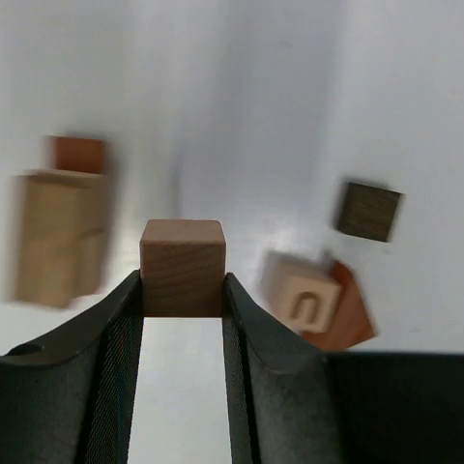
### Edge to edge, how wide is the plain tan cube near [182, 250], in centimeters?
Roughly 3.0 cm.

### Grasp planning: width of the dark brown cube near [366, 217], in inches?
Roughly 1.2 in.

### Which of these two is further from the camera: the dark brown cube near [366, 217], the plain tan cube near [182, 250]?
The dark brown cube.

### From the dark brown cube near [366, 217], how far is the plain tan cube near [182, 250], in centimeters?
Roughly 13.2 cm.

